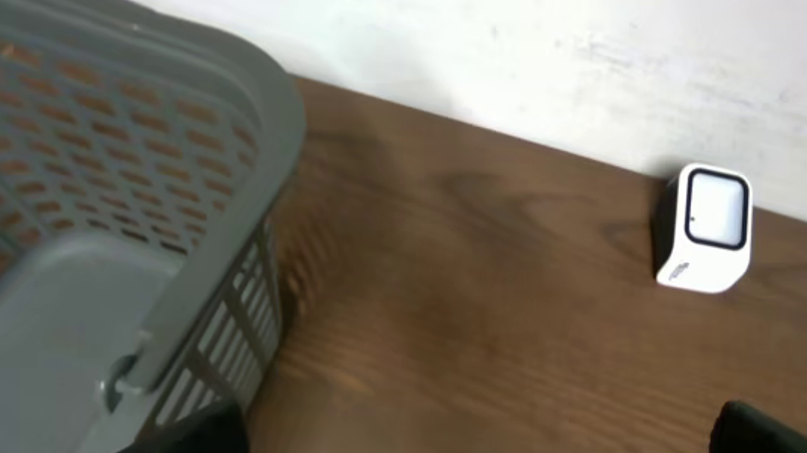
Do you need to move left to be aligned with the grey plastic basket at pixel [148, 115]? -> yes
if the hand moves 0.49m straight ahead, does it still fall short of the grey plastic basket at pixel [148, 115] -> no
